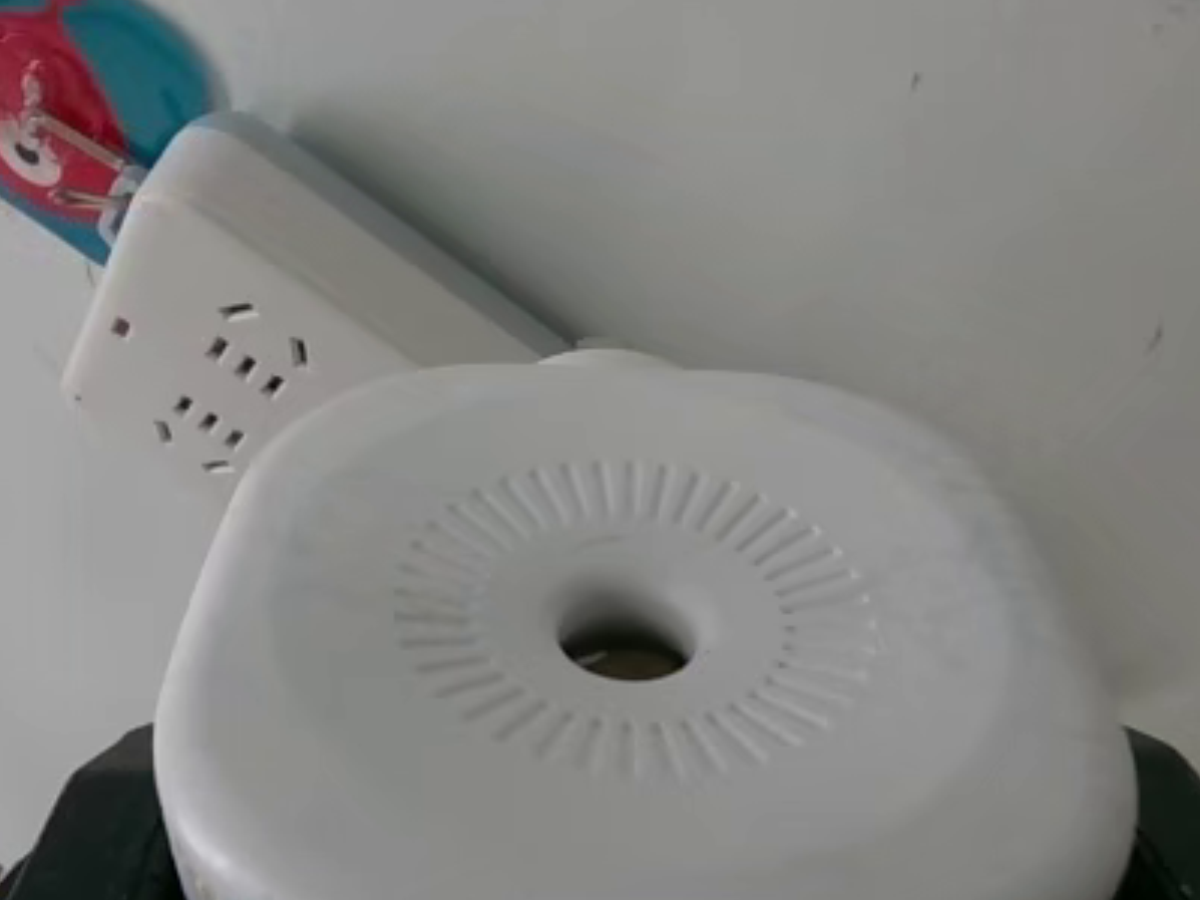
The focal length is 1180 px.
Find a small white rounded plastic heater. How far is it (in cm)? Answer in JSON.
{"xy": [648, 769], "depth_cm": 6.6}
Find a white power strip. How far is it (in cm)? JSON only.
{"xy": [260, 293], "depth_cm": 21.0}
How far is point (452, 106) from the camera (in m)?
0.202
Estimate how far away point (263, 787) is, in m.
0.064
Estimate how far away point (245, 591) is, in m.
0.073
